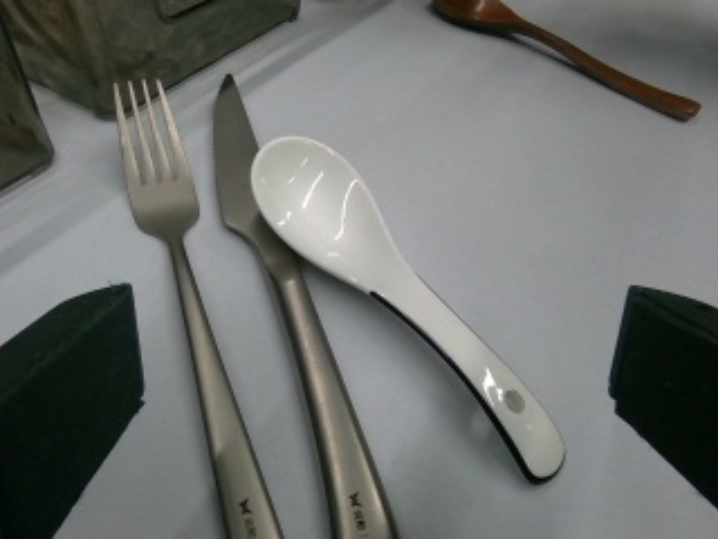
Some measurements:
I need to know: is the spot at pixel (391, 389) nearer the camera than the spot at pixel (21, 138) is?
yes

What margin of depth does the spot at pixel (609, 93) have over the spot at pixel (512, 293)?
10.7 cm

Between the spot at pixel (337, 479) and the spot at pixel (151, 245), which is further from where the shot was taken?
the spot at pixel (151, 245)

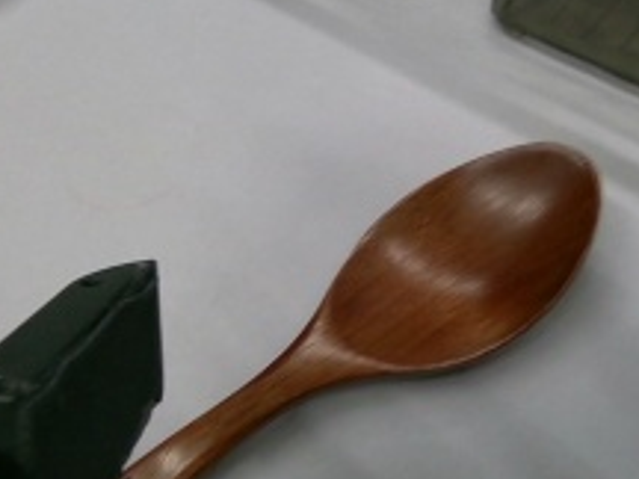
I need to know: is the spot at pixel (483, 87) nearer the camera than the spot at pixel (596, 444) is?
no

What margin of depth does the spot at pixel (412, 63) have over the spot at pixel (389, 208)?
2.8 cm

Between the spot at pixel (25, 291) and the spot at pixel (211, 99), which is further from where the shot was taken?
the spot at pixel (211, 99)

